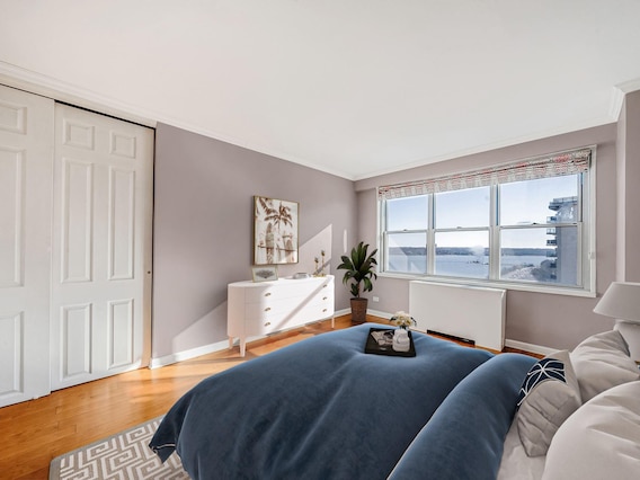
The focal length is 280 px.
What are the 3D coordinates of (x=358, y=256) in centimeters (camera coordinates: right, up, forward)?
(63, -26, 449)

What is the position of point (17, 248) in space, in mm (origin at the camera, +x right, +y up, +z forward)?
(-2314, -64, 2201)

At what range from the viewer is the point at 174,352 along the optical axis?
2947 millimetres

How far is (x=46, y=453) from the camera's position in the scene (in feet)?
5.59

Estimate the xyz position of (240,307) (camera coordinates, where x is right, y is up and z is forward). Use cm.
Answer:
(-87, -74, 313)

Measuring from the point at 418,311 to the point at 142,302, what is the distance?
335 cm

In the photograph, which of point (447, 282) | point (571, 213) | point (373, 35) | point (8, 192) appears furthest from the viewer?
point (447, 282)

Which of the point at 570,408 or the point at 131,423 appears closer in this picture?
the point at 570,408

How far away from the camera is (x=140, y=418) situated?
2058mm

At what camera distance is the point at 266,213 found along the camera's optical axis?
3.75 metres

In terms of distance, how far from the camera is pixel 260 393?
124 cm

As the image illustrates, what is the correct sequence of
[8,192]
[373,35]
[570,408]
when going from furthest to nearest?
[8,192] > [373,35] > [570,408]

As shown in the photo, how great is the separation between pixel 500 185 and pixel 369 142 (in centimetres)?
181

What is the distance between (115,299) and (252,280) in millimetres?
1349

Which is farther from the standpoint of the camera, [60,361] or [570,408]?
[60,361]

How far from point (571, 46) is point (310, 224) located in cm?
328

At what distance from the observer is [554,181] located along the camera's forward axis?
10.6ft

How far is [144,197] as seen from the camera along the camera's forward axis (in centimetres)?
283

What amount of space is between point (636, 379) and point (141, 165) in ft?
11.9

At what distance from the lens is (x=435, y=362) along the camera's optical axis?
1465 mm

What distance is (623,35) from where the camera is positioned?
1.71m

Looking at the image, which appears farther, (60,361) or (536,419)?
(60,361)

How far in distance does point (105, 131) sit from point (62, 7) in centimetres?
120
